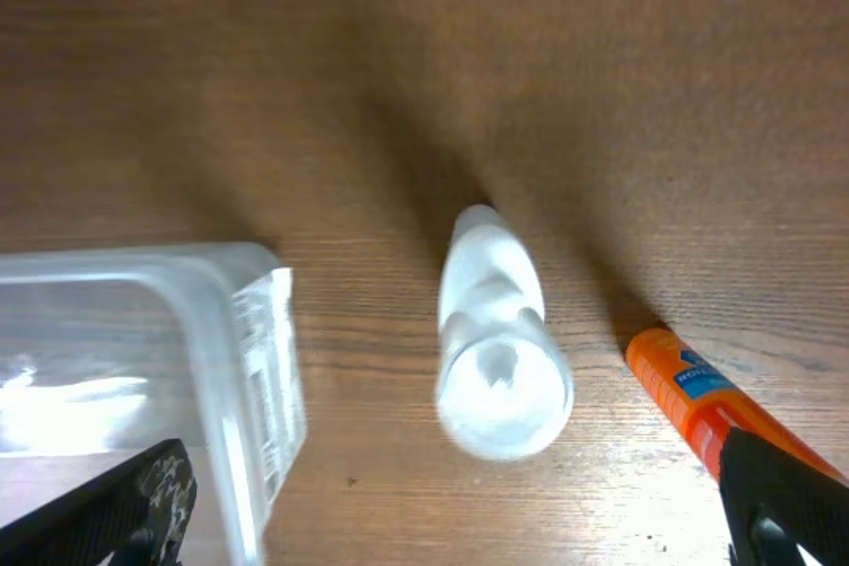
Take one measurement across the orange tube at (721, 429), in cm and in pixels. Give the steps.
Real span ≈ 2.6 cm
Edges: (699, 456), (747, 398)
Span in the image = √((747 − 699)² + (456 − 398)²) = 75 px
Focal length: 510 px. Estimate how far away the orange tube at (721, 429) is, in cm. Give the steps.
Distance = focal length × real span ÷ span in the image = 510 × 2.6 ÷ 75 = 17.7 cm
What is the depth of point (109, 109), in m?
0.239
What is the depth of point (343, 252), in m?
0.249
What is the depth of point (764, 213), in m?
0.234
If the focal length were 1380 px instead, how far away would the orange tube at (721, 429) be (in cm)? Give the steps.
Distance = focal length × real span ÷ span in the image = 1380 × 2.6 ÷ 75 = 47.8 cm
